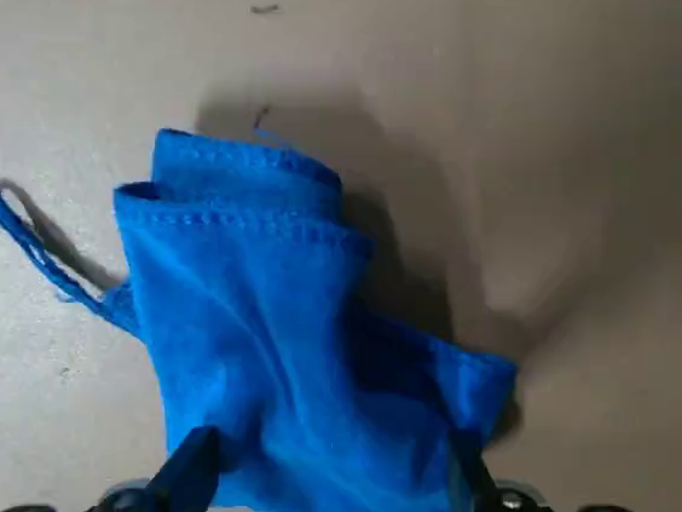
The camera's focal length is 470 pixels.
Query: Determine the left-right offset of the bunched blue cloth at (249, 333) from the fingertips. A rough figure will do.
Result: Best guess: 0.02 m to the left.
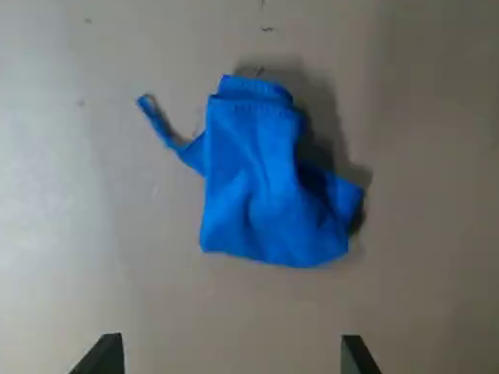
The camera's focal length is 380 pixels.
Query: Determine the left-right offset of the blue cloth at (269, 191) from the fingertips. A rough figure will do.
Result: Best guess: 0.02 m to the right.
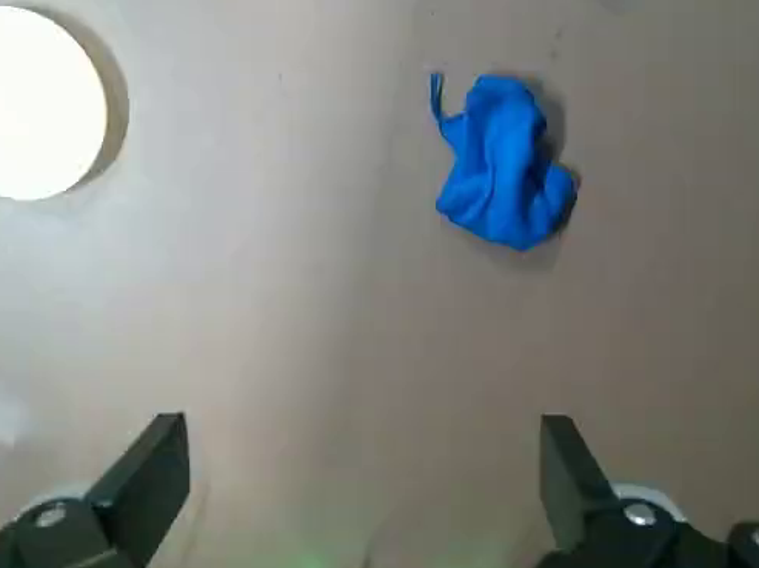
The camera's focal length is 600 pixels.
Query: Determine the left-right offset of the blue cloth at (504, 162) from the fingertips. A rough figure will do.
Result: Best guess: 0.10 m to the right.
